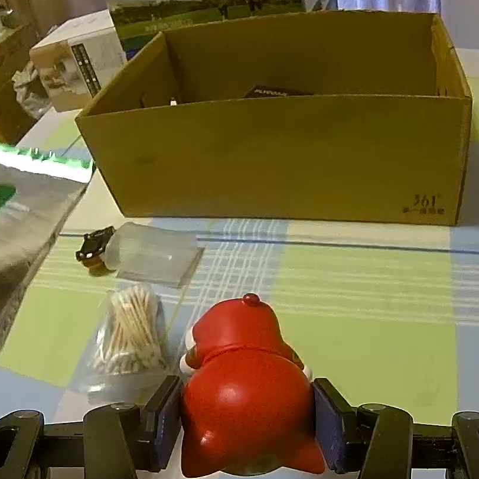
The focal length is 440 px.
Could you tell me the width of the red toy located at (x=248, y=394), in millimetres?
37mm
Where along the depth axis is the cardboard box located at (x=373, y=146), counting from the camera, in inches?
12.5in
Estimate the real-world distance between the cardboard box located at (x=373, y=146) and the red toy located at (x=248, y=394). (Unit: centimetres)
25.8cm
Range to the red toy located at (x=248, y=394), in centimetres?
12.0cm
